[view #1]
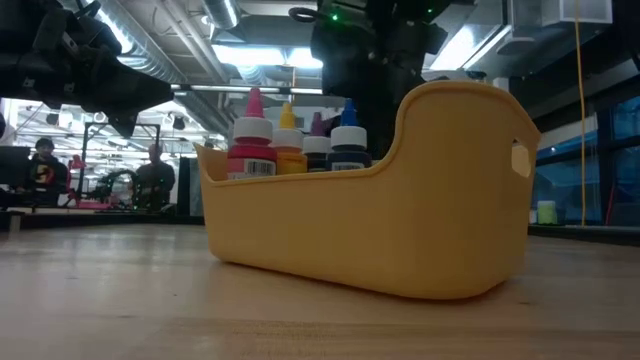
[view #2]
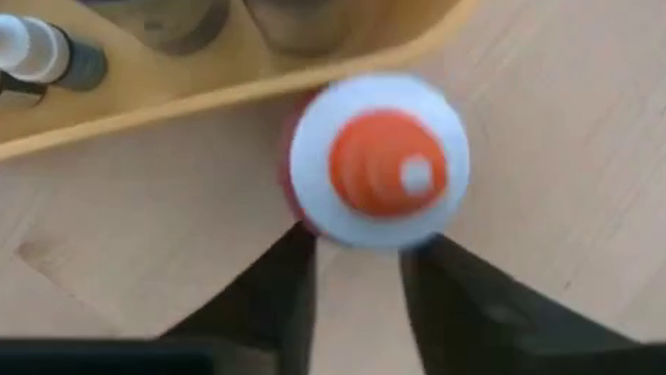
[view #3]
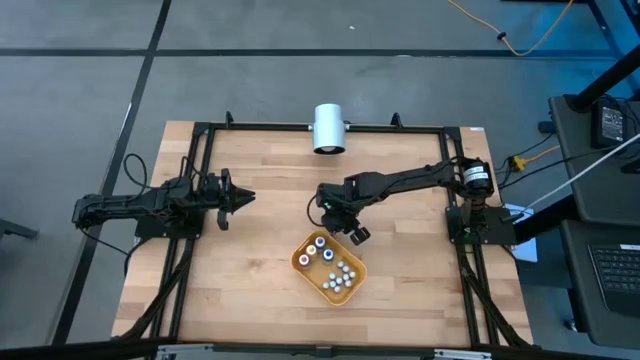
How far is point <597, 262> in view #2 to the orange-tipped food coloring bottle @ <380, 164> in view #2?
Roughly 141mm.
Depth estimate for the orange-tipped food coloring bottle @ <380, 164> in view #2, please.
Roughly 58mm.
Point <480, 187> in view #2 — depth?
Roughly 162mm.
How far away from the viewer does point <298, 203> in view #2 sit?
Roughly 63mm.
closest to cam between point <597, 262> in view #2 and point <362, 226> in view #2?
Point <362, 226> in view #2.
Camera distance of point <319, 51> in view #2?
Roughly 140mm.
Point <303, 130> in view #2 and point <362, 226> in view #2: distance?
Roughly 15mm.
